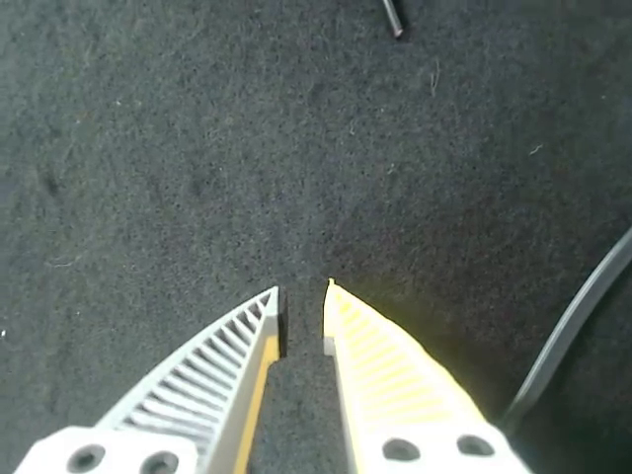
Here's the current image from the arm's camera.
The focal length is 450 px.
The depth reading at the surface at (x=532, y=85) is 4.8 in.
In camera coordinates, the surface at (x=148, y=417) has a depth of 3.2 in.
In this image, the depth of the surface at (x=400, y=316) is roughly 5.2 in.
